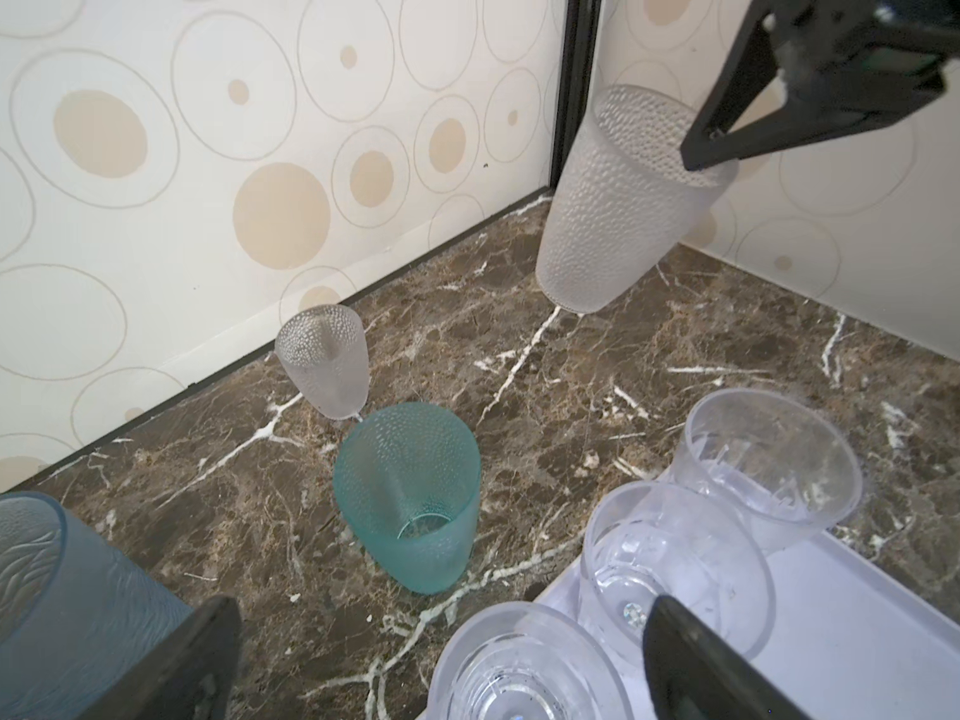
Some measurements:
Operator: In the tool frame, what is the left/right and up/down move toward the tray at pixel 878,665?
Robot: 25.2 centimeters right, then 15.8 centimeters down
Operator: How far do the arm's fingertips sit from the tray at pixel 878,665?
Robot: about 30.9 centimeters
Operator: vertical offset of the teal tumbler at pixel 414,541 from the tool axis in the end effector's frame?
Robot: 6.9 centimeters down
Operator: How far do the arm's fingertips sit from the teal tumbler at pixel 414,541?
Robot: about 11.3 centimeters
